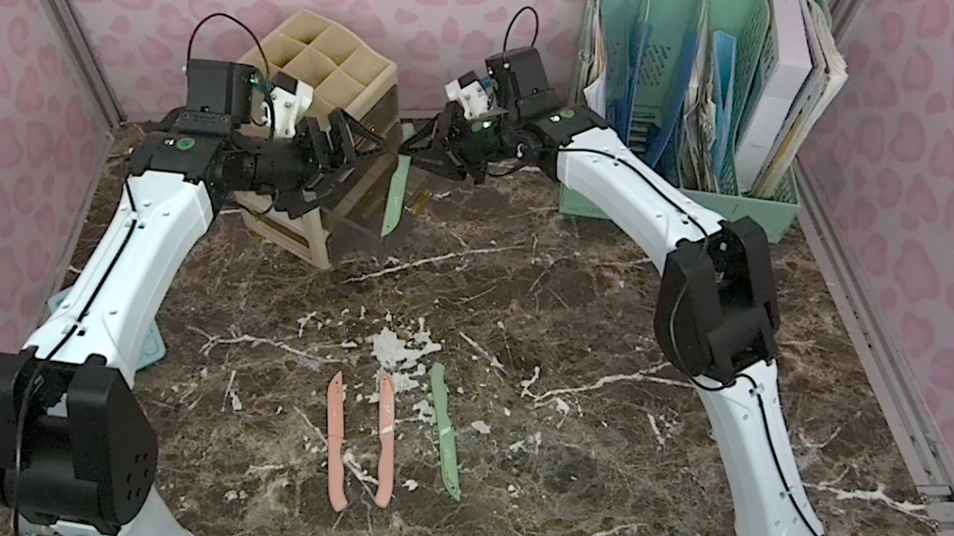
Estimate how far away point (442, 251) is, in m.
1.05
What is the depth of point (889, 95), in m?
1.02
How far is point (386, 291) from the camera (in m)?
1.02
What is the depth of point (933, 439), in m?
0.92
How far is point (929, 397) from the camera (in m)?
0.95
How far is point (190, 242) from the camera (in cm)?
58.0
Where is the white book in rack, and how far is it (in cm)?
(804, 69), 91.8 cm
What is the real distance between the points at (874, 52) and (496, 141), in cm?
64.3
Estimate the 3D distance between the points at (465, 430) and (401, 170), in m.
0.34
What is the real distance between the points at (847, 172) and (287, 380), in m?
0.92
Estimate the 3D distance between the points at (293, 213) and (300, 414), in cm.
28.1
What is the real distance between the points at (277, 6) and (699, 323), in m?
0.79
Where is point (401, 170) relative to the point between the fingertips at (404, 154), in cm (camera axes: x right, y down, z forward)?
-0.5, 2.2, -0.8
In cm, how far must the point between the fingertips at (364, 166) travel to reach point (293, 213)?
9.7
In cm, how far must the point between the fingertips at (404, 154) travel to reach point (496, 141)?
15.0
